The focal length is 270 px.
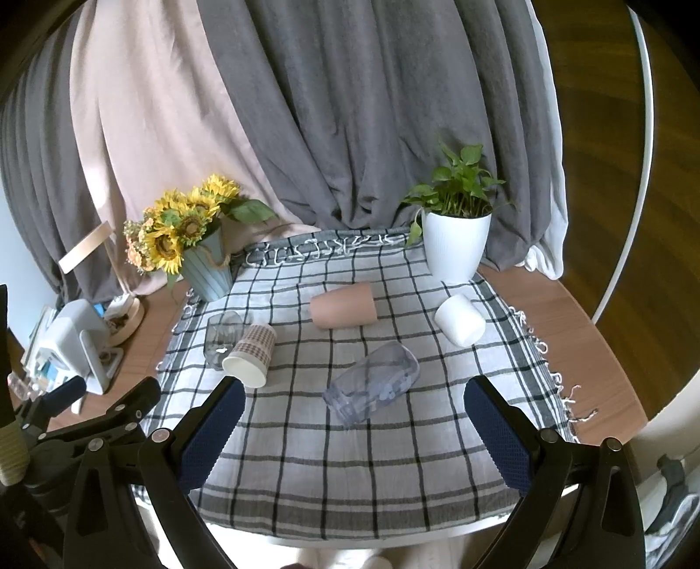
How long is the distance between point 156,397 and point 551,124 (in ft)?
2.240

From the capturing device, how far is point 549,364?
34.5cm

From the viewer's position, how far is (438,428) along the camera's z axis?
0.310 m

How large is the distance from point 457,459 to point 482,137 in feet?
1.800

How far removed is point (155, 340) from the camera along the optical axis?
50.4cm

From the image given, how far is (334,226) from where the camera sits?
64.8cm

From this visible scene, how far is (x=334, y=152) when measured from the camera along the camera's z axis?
51.2cm

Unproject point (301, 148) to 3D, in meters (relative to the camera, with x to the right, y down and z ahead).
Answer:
(-0.109, -0.312, 0.483)

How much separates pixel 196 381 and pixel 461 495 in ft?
1.471

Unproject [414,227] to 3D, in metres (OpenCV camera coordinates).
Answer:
(0.110, -0.132, 0.467)

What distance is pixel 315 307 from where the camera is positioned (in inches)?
17.38

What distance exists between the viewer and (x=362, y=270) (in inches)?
23.45

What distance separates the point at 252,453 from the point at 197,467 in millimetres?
300

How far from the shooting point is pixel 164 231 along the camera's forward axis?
379 millimetres

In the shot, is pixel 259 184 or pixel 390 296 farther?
pixel 259 184

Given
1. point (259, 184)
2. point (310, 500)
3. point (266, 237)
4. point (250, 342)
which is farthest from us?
point (266, 237)

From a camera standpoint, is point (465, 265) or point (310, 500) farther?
point (465, 265)

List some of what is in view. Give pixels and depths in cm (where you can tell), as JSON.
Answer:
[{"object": "green plant", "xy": [457, 245], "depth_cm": 45.7}, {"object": "small white cup", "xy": [460, 320], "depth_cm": 38.0}, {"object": "clear plastic tumbler", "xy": [372, 381]}]
